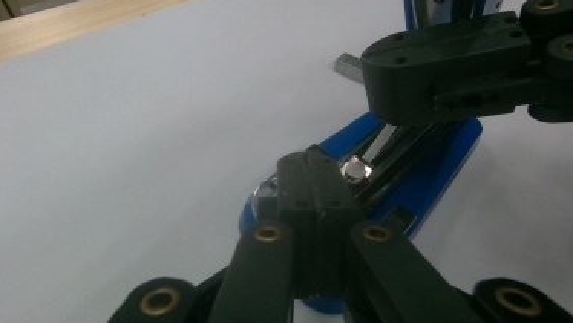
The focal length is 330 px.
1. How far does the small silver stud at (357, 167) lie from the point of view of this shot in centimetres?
approx. 11.9 centimeters
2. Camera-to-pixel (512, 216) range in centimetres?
approx. 15.3 centimeters
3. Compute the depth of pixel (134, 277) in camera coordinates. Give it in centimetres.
approx. 12.0 centimeters
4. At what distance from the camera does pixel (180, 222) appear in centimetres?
approx. 13.6 centimeters
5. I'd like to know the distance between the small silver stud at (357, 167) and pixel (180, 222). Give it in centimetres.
approx. 7.5 centimeters
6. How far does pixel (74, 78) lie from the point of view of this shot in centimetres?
approx. 18.8 centimeters
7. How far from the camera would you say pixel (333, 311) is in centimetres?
approx. 11.7 centimeters
